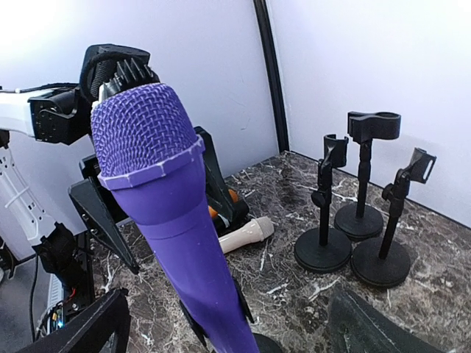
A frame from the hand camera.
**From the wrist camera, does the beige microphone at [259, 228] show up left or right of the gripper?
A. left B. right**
B

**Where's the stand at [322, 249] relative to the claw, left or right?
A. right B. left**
A

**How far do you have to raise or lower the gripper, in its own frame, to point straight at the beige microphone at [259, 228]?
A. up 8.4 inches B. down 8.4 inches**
B

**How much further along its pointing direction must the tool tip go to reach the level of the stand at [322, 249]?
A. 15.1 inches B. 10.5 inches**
B

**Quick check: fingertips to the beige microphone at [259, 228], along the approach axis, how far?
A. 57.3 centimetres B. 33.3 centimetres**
B

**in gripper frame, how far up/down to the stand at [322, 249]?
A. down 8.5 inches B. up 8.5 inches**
A

